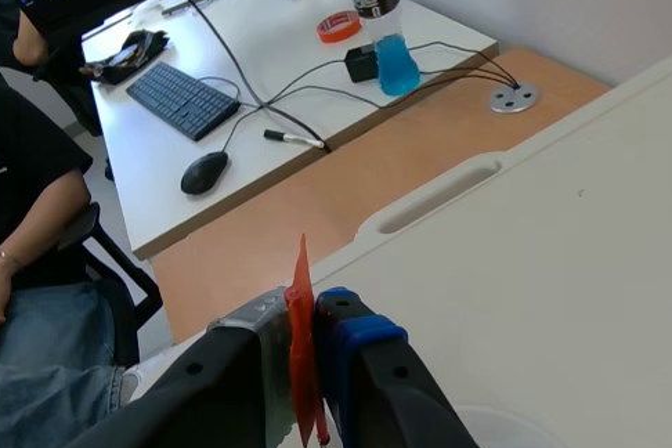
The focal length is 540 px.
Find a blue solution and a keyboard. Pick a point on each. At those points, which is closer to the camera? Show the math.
Blue solution: at (400, 72), depth ≈ 89.2 cm
Keyboard: at (179, 98), depth ≈ 113.0 cm
Compare the depths: 89.2 < 113.0
Closer: blue solution
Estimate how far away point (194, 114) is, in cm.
106.1
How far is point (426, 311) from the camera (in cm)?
33.8
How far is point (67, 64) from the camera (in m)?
2.041
